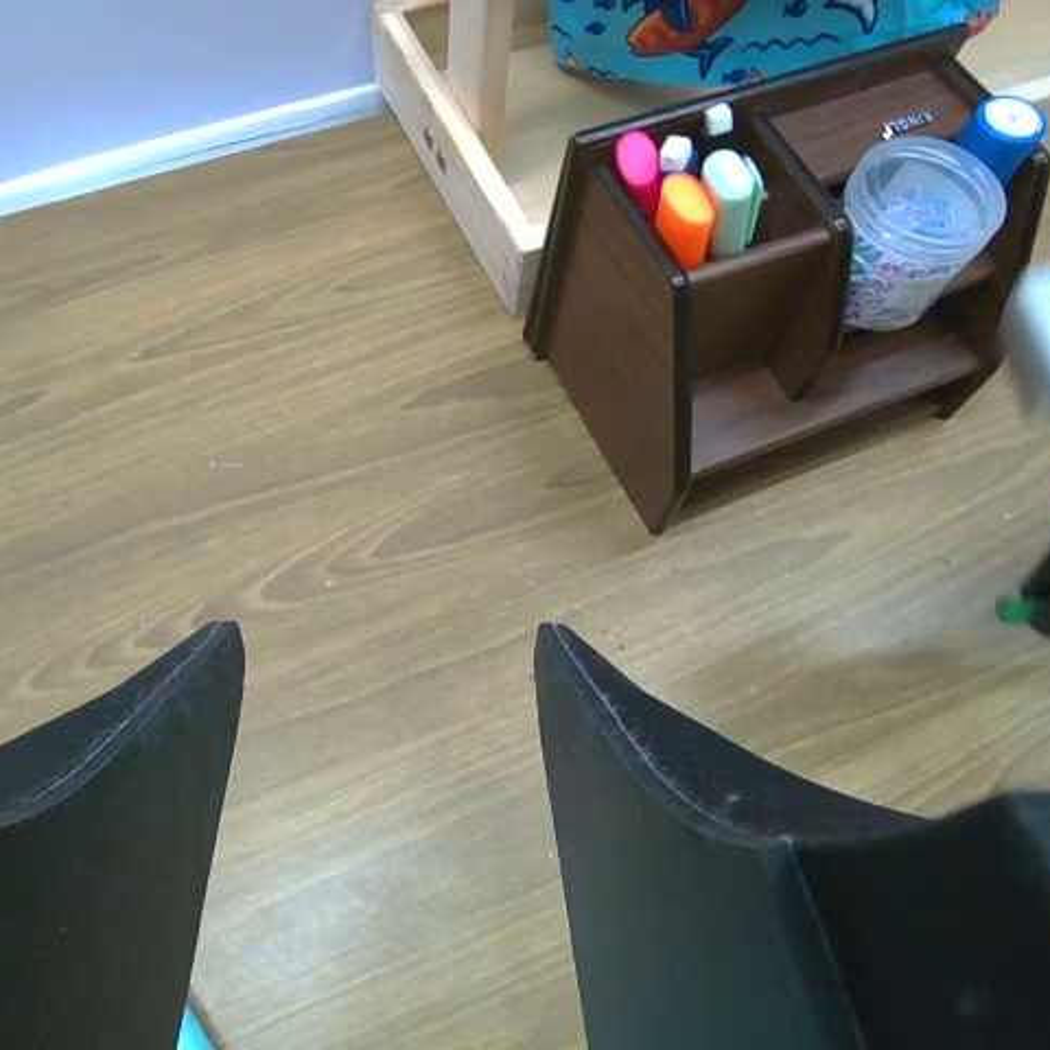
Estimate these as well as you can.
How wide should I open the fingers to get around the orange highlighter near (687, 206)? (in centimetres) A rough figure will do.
The orange highlighter near (687, 206) is approximately 2 centimetres in width.
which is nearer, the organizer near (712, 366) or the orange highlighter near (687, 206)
When the organizer near (712, 366) and the orange highlighter near (687, 206) are compared by distance to the camera, the closer is the orange highlighter.
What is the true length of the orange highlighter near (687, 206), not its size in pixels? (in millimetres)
The maximum extent of the orange highlighter near (687, 206) is roughly 31 millimetres.
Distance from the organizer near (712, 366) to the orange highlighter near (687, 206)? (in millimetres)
A string stretched from the orange highlighter near (687, 206) to the organizer near (712, 366) would measure 100 millimetres.
